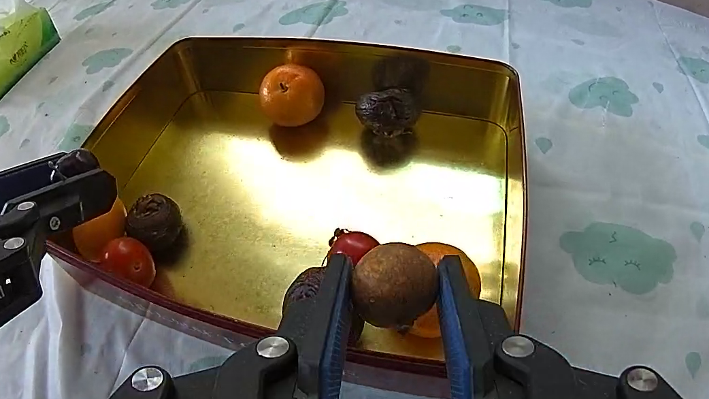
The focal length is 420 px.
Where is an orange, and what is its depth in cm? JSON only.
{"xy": [291, 93], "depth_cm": 24.6}
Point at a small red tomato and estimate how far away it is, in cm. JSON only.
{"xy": [124, 256], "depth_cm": 17.1}
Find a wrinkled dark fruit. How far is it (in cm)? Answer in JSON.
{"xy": [155, 222], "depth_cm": 19.5}
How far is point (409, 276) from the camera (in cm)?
10.6
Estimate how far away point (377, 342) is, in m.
0.175
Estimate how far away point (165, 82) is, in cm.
26.0
